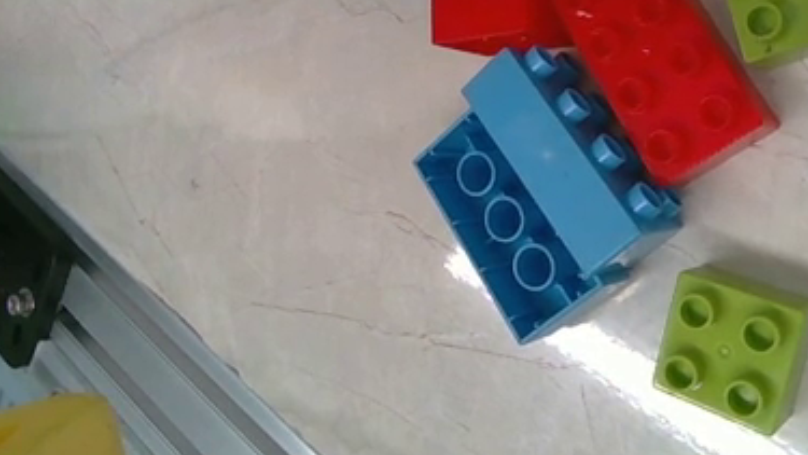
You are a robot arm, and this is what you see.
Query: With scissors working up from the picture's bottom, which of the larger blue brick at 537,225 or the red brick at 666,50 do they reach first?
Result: the larger blue brick
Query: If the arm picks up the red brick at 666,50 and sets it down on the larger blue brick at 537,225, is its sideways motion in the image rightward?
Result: no
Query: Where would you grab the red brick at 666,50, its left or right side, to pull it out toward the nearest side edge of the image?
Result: right
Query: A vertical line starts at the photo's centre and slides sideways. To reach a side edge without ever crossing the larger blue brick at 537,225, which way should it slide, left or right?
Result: left
